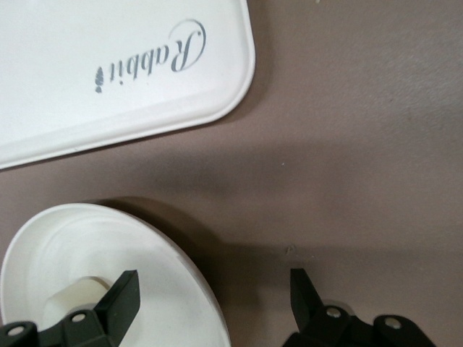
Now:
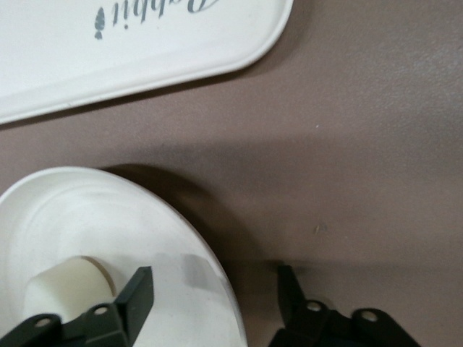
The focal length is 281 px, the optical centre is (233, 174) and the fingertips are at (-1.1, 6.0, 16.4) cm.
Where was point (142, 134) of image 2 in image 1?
[138, 171]
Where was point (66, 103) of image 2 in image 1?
[73, 148]
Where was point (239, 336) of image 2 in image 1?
[223, 333]
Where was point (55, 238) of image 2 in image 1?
[66, 261]
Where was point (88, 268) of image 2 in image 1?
[96, 287]
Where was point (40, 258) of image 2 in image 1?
[54, 279]
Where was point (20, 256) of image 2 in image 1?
[37, 278]
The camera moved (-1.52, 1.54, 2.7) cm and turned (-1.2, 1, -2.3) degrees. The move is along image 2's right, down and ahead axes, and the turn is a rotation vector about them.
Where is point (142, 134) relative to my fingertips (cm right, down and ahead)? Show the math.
In image 1: (138, 171)
Lens distortion: small
Corrected for the turn = (138, 171) rotated by (1.2, -1, 2.3) degrees = (133, 161)
Shift in y = 161 - 134 = 27 px
Pixels from centre = 161 - 174 = -13 px
Depth = (focal length · move down - pixels from centre · move ahead) / shift = (281 · 1.54 - (-13) · 2.7) / 27 = (432.74 - (-35.1)) / 27 = 467.84 / 27 = 17.3 cm
Right of the camera = (x - centre x) · depth / focal length = (142 - 233) · 17.3 / 281 = -5.6 cm
Down from the camera = (y - centre y) · depth / focal length = (134 - 174) · 17.3 / 281 = -2.5 cm
From the fingertips = (right, down, depth) - fingertips = (-5.6, -2.5, 17.3) - (-1.1, 6.0, 16.4) = (-4.5, -8.5, 0.9) cm
Between the fingers? no
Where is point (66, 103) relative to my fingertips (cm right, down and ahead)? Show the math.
In image 1: (73, 148)
Lens distortion: small
Corrected for the turn = (73, 148) rotated by (1.2, -1, 2.3) degrees = (67, 135)
Shift in y = 135 - 103 = 32 px
Pixels from centre = 135 - 174 = -39 px
Depth = (focal length · move down - pixels from centre · move ahead) / shift = (281 · 1.54 - (-39) · 2.7) / 32 = (432.74 - (-105.3)) / 32 = 538.04 / 32 = 16.8 cm
Right of the camera = (x - centre x) · depth / focal length = (66 - 233) · 16.8 / 281 = -10.0 cm
Down from the camera = (y - centre y) · depth / focal length = (103 - 174) · 16.8 / 281 = -4.2 cm
From the fingertips = (right, down, depth) - fingertips = (-10.0, -4.2, 16.8) - (-1.1, 6.0, 16.4) = (-8.9, -10.2, 0.4) cm
Between the fingers? no
